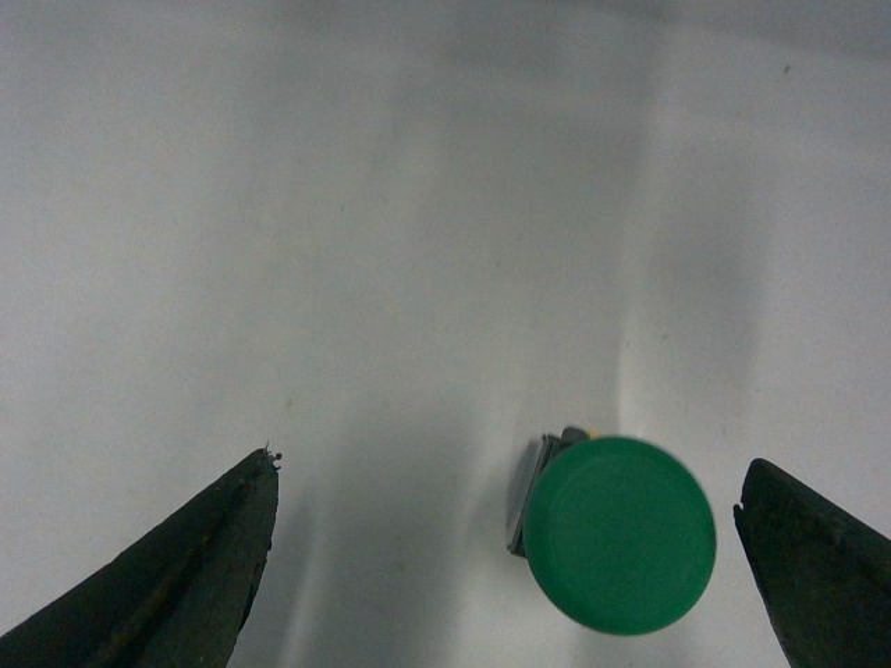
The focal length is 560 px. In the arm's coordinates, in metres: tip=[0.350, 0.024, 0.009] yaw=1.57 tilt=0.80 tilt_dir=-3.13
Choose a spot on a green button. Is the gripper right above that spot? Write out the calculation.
Green button: at (620, 535)
Where the gripper would land: (484, 484)
Gap right in the image ~ 0.023 m
Gap up in the image ~ -0.011 m
Image right, in the arm's axes = (cos(yaw), sin(yaw)) = (cos(1.57), sin(1.57)) = (0.001, 1.000)
Image up, in the arm's axes = (-sin(yaw), cos(yaw)) = (-1.000, 0.001)
Move = gap right * image right + gap up * image up = 0.023 * (0.001, 1.000) + (-0.011) * (-1.000, 0.001) = (0.011, 0.023) m
Goal = tip + move = (0.350, 0.024) + (0.011, 0.023) = (0.361, 0.047) m
Distance to move = sqrt(0.011**2 + 0.023**2) = 0.025 m
Lined up (within 0.02 m)? 0.025 >= 0.02, so no
